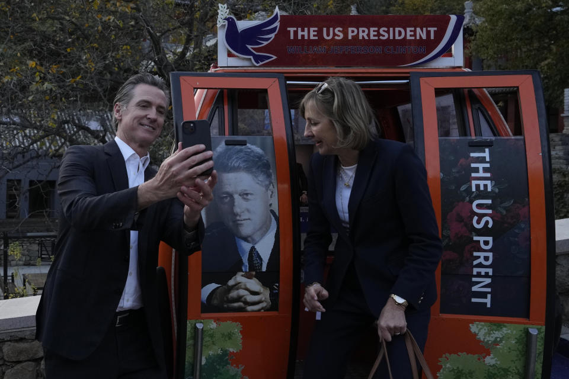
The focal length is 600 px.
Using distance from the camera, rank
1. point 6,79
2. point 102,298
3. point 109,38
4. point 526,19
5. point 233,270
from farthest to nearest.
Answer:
point 526,19, point 109,38, point 6,79, point 233,270, point 102,298

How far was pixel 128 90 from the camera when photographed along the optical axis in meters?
2.51

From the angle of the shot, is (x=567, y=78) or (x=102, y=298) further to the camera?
(x=567, y=78)

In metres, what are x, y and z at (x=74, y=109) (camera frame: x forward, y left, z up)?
(8.53, 2.97, 1.13)

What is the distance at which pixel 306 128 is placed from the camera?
2654 mm

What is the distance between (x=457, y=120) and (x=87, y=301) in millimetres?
2233

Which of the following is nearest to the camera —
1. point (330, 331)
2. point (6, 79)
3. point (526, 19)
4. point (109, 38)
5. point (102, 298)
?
point (102, 298)

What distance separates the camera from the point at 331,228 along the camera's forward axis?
4406 mm

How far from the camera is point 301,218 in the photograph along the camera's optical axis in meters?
4.55

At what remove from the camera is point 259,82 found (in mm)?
3283

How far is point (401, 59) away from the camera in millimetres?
3494

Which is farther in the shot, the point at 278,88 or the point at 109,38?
the point at 109,38

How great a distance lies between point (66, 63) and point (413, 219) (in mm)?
7497

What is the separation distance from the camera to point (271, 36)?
349cm

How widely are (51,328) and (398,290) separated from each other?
133 cm

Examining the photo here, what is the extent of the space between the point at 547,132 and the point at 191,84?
1884 mm

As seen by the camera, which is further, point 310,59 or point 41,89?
point 41,89

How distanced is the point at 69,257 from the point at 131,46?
23.0ft

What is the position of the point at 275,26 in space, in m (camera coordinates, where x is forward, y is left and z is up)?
(3.49, 0.05, 0.95)

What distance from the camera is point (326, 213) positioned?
268cm

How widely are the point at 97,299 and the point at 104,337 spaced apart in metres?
0.16

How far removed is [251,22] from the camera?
11.5 ft

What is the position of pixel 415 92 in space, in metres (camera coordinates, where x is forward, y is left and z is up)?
(3.23, -0.70, 0.52)
